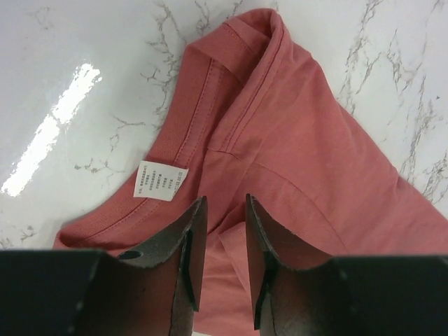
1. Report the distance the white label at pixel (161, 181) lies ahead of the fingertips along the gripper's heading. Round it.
About 0.03 metres, forward only.
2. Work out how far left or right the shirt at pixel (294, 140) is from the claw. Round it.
For the shirt at pixel (294, 140): 0.05 metres right.
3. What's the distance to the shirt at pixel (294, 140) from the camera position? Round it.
The camera is 0.21 metres from the shirt at pixel (294, 140).
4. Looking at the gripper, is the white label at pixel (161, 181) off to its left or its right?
Pretty sure it's left.
